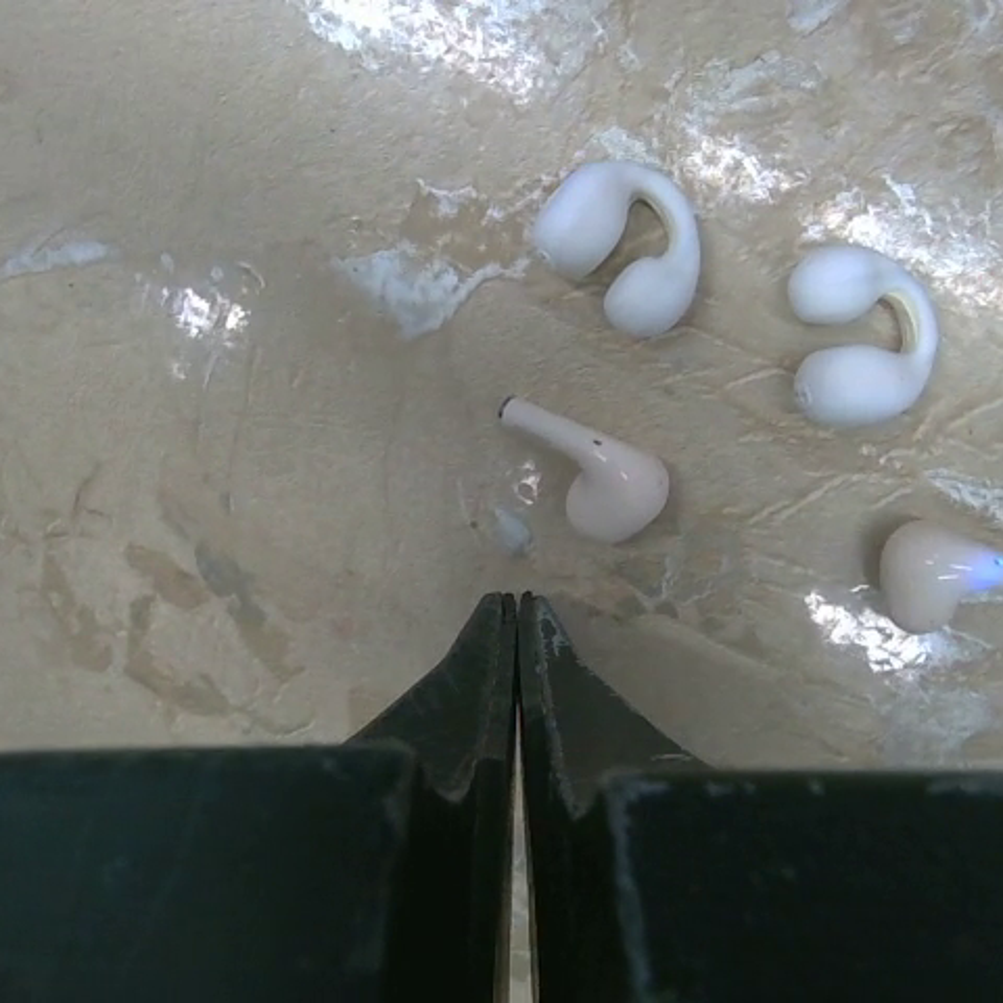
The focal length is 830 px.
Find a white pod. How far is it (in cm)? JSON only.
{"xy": [851, 385], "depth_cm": 12.2}
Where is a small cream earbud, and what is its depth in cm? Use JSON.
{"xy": [581, 224], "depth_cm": 12.3}
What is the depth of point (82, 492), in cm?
16.6
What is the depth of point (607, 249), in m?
0.126
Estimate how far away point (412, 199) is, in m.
0.140
